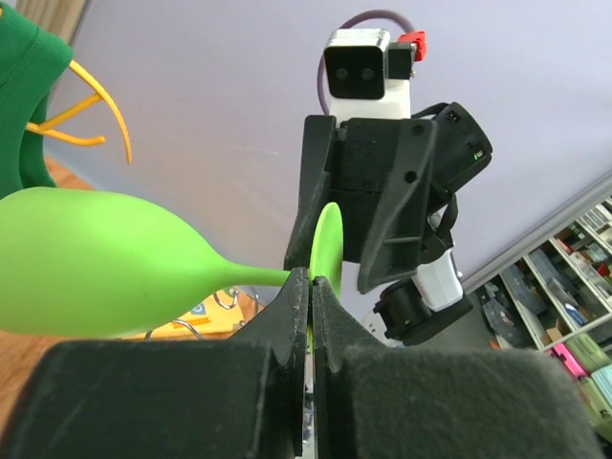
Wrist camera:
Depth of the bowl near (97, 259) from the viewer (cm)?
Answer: 16.4
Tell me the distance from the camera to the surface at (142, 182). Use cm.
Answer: 89.5
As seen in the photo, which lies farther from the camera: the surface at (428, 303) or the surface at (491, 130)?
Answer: surface at (491, 130)
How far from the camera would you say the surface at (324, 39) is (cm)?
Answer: 69.5
